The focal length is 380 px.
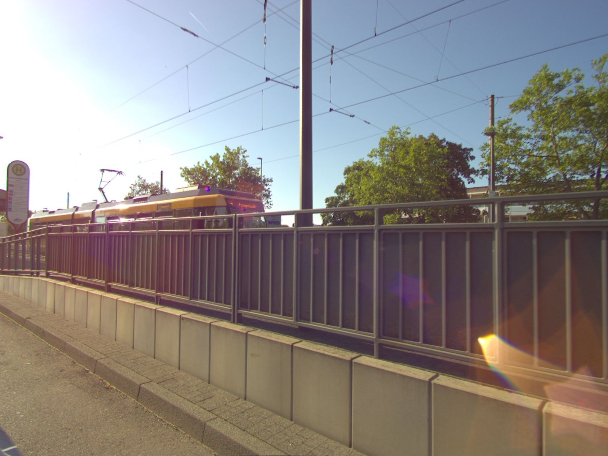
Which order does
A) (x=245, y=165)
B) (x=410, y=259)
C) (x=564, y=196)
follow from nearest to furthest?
(x=410, y=259) → (x=564, y=196) → (x=245, y=165)

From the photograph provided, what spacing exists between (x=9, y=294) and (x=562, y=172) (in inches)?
1113

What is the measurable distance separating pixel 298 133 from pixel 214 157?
42311 millimetres

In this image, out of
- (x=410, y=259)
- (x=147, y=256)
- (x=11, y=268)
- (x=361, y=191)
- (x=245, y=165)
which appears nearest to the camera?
(x=410, y=259)

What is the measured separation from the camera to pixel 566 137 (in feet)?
81.3

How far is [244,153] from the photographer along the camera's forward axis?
45.6m

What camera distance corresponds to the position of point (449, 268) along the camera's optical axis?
7.13 ft

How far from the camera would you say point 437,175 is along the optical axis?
31.0m

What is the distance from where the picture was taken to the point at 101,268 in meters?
5.26

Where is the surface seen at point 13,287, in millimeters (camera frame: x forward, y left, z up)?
(8037, 6456, -1290)

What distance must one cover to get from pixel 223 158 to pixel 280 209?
136ft

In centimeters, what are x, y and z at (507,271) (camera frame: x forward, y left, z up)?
(200, -103, -21)

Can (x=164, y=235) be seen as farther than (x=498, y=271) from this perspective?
Yes

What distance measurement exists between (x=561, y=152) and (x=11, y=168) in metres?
27.9

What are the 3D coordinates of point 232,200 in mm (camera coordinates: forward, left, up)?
(13530, 2591, 953)

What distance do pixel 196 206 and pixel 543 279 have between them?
13.7 meters

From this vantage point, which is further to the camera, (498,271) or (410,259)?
(410,259)

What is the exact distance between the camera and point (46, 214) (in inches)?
1146

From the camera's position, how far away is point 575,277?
1825 mm

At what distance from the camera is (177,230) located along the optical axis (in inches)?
160

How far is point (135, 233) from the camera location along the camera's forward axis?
4.59m

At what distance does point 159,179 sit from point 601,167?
5105cm
